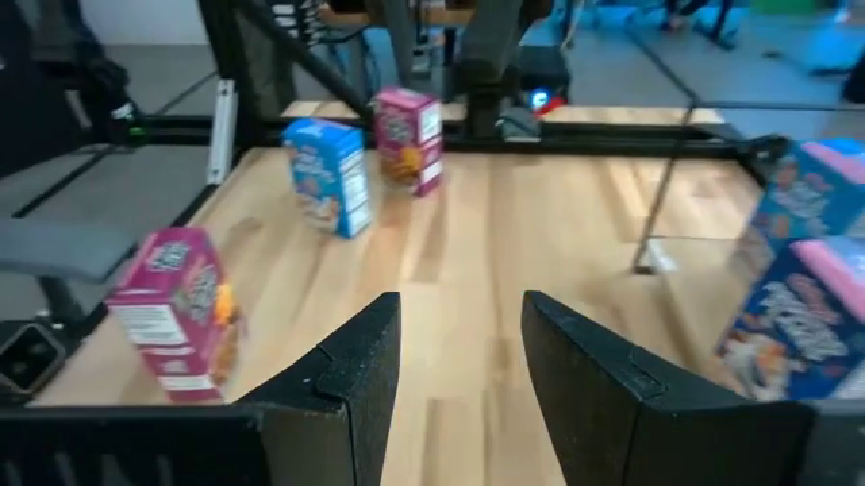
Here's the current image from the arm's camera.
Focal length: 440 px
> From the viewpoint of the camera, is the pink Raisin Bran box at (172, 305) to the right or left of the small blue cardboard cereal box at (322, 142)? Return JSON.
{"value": "left"}
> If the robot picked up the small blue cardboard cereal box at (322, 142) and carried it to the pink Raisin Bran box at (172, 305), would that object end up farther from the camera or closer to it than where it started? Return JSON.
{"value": "closer"}
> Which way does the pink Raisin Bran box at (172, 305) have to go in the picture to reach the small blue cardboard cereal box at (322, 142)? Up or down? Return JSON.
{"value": "up"}
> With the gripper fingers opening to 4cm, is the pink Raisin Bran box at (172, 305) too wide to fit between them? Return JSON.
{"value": true}
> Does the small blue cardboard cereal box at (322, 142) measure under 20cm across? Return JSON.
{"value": true}
